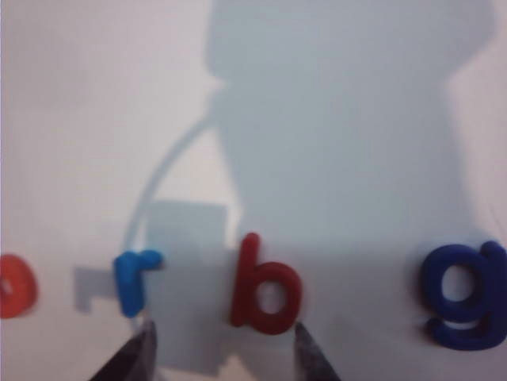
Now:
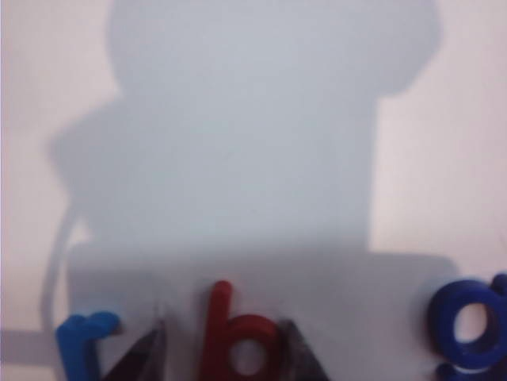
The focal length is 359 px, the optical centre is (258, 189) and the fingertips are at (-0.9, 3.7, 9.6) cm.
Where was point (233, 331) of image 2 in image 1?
[259, 274]
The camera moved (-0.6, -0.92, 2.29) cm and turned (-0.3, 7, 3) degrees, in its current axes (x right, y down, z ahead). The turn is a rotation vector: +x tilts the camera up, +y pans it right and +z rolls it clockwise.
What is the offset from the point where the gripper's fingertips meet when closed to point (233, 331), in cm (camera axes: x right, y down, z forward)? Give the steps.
Same point in image 1: (259, 274)
Lens distortion: small
Without the rotation = (259, 274) rotated by (0.3, -7, -3) degrees = (219, 274)
Shift in y = 274 − 331 = -57 px
Pixels from centre = 274 − 189 = 85 px
Depth = (focal length × move down − pixels from centre × move ahead) / shift = (359 × (-0.92) − 85 × 2.29) / (-57) = (-330.28 − 194.65) / (-57) = -524.93 / (-57) = 9.2 cm
Right of the camera = (x − centre x) × depth / focal length = (233 − 258) × 9.2 / 359 = -0.6 cm
Down from the camera = (y − centre y) × depth / focal length = (331 − 189) × 9.2 / 359 = 3.6 cm
Offset = (right, down, depth) − fingertips = (-0.6, 3.6, 9.2) − (-0.9, 3.7, 9.6) = (0.3, -0.1, -0.4) cm
Would closing now pinch that exact spot? yes
